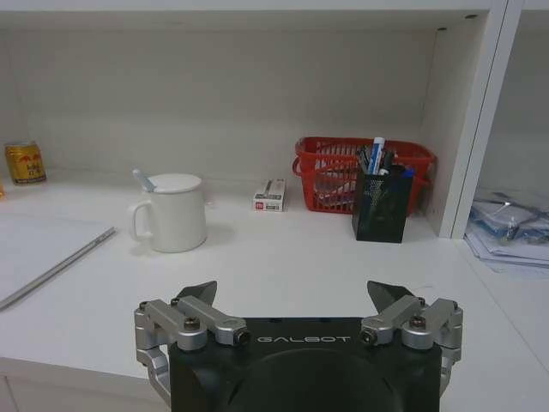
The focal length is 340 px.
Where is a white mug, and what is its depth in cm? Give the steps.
Pixel: (171, 212)
Opposite edges: (168, 252), (170, 173)
Size in the image = √((170 - 168)² + (252 - 173)²) = 79 px
Physical size ≈ 11.6 cm
Distance from the camera = focal length · physical size / size in the image = 340 · 11.6 / 79 = 49.9 cm
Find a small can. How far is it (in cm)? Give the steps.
Pixel: (25, 162)
Opposite edges: (20, 143), (29, 184)
Size in the image = √((29 - 20)² + (184 - 143)²) = 42 px
Physical size ≈ 9.1 cm
Distance from the camera = focal length · physical size / size in the image = 340 · 9.1 / 42 = 73.7 cm
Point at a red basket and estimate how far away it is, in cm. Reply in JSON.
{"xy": [334, 167], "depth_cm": 59.0}
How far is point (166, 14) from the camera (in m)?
0.516
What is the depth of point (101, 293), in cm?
39.8
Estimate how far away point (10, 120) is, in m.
0.815
